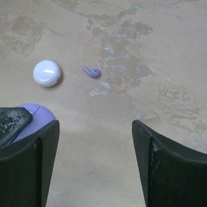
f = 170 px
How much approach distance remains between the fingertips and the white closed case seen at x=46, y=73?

5.9 in

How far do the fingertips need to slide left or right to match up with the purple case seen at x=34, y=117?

Left: 2.0 in

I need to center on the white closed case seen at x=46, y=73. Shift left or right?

Left

